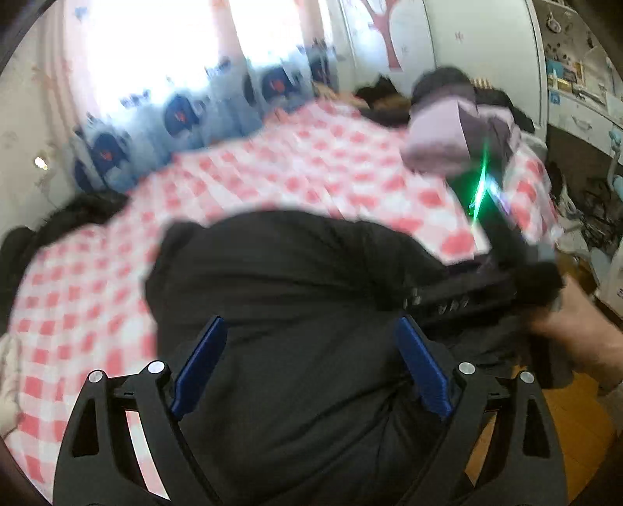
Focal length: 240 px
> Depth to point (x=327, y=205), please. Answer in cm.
56.8 centimetres
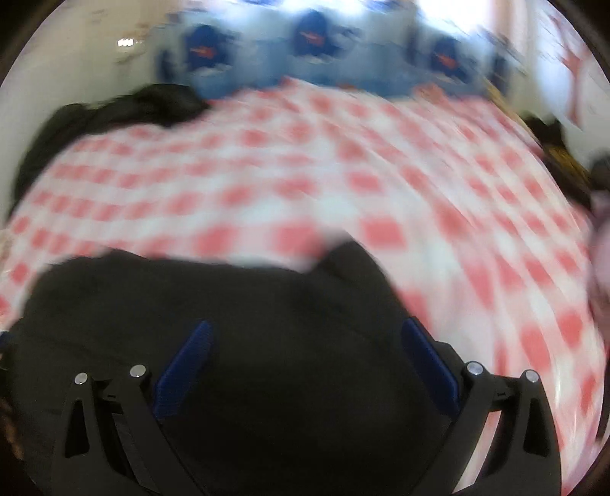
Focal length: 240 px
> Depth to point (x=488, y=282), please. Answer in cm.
18.8 centimetres
